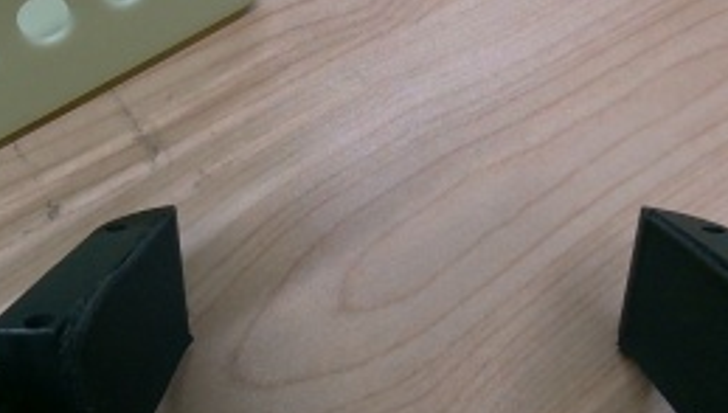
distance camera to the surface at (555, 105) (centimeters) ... 13
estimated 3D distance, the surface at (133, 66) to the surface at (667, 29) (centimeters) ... 12
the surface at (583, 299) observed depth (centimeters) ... 11
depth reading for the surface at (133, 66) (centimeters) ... 13
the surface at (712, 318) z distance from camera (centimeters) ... 7
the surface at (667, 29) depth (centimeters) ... 14
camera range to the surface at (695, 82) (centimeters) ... 13
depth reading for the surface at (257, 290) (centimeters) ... 11
